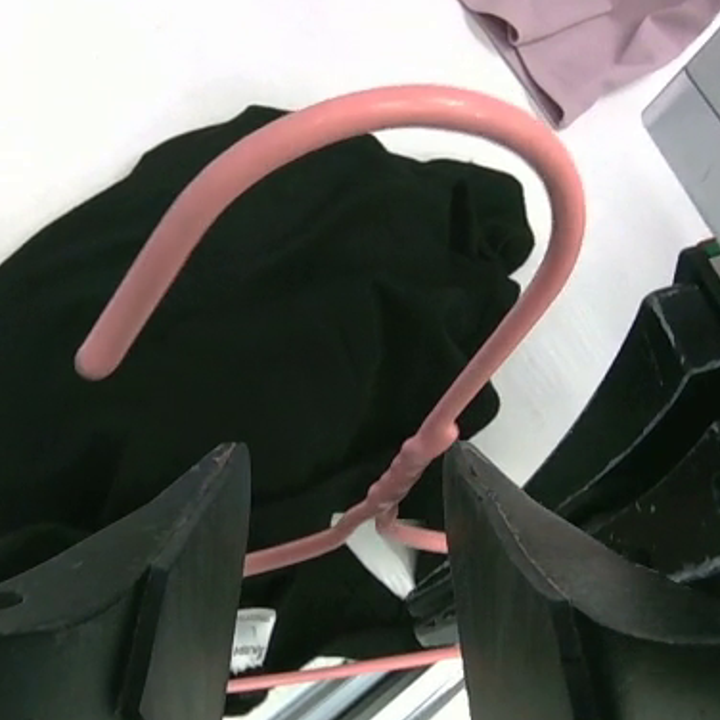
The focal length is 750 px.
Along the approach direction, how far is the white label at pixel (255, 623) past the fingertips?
Around 1.9 centimeters
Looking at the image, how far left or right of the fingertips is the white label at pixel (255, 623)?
3.1 centimeters left
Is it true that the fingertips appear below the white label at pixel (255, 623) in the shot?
No
